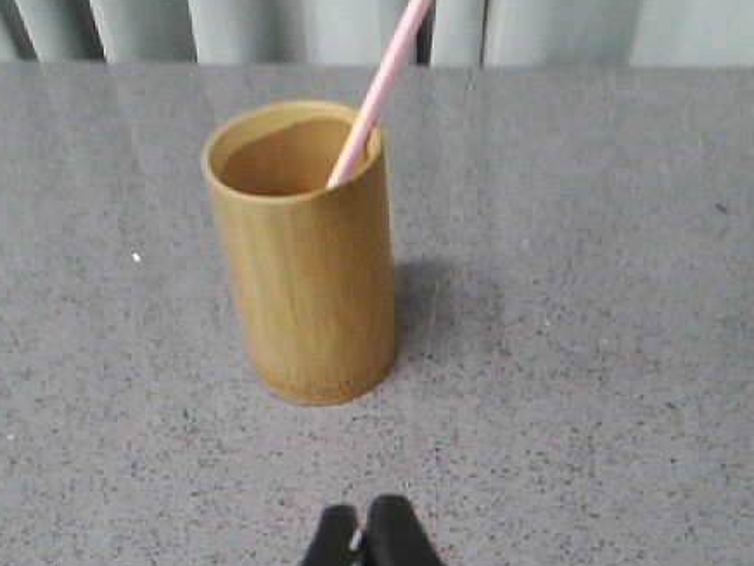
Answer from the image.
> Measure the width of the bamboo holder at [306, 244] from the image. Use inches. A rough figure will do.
3in
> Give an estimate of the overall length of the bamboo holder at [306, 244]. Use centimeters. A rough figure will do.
15cm
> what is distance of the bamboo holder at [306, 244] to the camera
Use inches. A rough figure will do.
14in
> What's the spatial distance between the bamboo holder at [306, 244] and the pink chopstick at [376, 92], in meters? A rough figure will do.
0.07m
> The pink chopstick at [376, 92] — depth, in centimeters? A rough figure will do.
37cm
